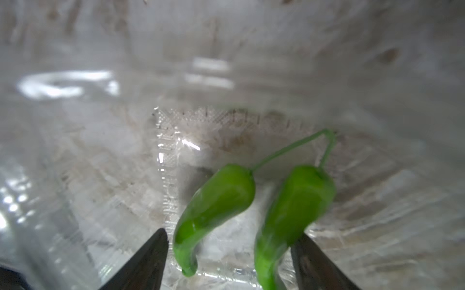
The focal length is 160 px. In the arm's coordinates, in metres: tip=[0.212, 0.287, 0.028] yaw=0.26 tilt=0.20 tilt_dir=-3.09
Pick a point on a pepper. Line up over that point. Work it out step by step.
Pepper: pixel (298, 200)
Going straight down, the gripper lands at: (234, 216)
Offset right in the picture ~ 0.032 m
Offset up in the picture ~ 0.033 m
Picture right, in the arm's axes = (cos(yaw), sin(yaw)) = (cos(0.26), sin(0.26)) = (0.966, 0.257)
Picture up, in the arm's axes = (-sin(yaw), cos(yaw)) = (-0.257, 0.966)
Move = offset right * picture right + offset up * picture up = 0.032 * (0.966, 0.257) + 0.033 * (-0.257, 0.966) = (0.022, 0.040) m
Target = tip + move = (0.212, 0.287) + (0.022, 0.040) = (0.234, 0.327) m
Length of the move = sqrt(0.022**2 + 0.040**2) = 0.046 m
Lined up to begin with (within 0.02 m)? 0.046 >= 0.02, so no
